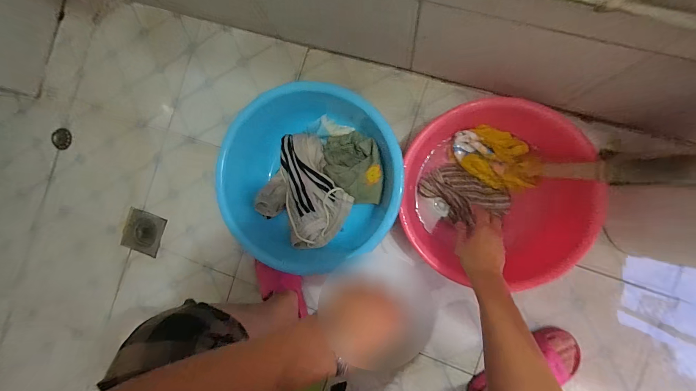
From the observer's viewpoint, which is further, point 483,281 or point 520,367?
point 483,281

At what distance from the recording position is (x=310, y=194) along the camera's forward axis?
2.159ft

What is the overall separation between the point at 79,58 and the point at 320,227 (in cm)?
77.4

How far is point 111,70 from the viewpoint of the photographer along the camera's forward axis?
792 millimetres

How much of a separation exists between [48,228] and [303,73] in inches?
33.11

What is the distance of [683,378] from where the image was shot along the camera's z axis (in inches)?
23.62

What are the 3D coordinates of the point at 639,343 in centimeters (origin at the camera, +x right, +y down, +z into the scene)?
(59.5, 30.2, 61.4)

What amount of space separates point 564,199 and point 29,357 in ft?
4.846

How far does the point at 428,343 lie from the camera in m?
0.673

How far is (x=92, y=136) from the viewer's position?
801 mm

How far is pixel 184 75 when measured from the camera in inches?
30.41

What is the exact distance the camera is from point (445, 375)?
656 millimetres

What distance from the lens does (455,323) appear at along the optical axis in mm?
662

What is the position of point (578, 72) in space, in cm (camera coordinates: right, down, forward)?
(41.7, -22.4, 54.6)

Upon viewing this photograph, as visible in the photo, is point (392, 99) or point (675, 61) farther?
point (392, 99)

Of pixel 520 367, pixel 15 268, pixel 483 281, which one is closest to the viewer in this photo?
pixel 520 367

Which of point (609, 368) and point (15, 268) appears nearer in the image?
point (609, 368)

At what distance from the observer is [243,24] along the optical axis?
74.7cm

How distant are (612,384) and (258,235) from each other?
803mm

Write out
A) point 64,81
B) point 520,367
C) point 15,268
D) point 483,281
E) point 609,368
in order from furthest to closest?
point 15,268 → point 64,81 → point 609,368 → point 483,281 → point 520,367

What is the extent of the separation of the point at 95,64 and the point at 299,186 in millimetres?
657

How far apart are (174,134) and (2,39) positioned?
0.588 meters

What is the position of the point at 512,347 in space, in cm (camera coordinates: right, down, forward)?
(19.3, 17.8, 35.2)
